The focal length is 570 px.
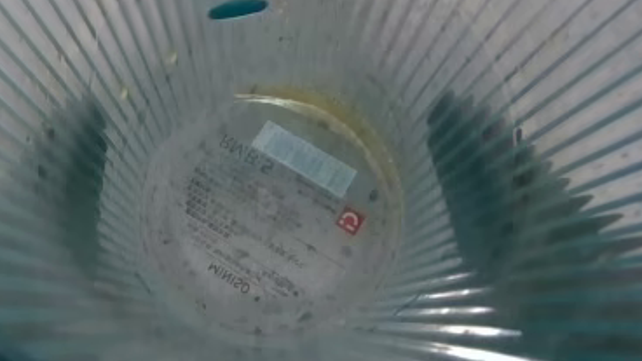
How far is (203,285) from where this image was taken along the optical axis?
142 millimetres

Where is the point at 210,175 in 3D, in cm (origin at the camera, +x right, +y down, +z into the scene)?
(-3.0, -0.1, 14.7)

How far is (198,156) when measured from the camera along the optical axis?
148mm

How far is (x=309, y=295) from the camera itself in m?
0.14

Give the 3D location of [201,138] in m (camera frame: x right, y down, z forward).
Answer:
(-0.032, -0.011, 0.148)

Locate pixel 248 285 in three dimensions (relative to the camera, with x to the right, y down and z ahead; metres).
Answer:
(-0.019, 0.026, 0.144)

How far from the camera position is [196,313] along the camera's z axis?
0.460 feet

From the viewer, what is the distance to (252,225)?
0.15 metres

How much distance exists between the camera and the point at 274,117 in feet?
0.50

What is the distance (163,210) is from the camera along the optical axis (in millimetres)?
144

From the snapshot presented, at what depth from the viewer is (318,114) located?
0.15m

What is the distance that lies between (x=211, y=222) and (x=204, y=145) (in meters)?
0.02

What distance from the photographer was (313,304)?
5.68 inches
